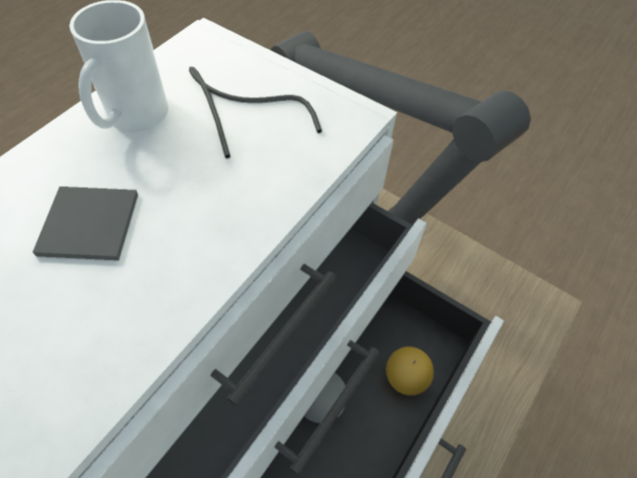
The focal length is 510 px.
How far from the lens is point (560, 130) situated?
2.327 metres

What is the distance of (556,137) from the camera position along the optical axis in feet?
7.548

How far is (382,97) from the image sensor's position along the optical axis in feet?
2.324

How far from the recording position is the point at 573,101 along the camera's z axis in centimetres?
243.5

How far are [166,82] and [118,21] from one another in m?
0.092

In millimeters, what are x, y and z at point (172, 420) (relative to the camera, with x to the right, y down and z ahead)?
(-123, 153, 433)

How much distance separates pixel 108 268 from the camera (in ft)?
1.454

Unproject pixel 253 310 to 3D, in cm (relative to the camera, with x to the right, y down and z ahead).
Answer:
(-5.9, 6.5, 46.2)

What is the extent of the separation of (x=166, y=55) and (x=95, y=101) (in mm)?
104

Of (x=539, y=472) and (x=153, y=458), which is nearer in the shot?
(x=153, y=458)

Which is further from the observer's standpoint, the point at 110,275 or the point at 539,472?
the point at 539,472

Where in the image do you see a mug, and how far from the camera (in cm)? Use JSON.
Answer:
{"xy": [118, 67], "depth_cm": 46.4}

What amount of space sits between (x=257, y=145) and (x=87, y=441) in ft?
1.008

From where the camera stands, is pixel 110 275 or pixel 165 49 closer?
pixel 110 275

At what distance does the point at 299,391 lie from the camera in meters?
0.513

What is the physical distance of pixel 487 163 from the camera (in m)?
2.202

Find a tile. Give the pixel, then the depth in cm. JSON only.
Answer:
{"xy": [86, 223], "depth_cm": 45.8}

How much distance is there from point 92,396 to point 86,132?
0.282 metres

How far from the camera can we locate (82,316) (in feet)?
1.372
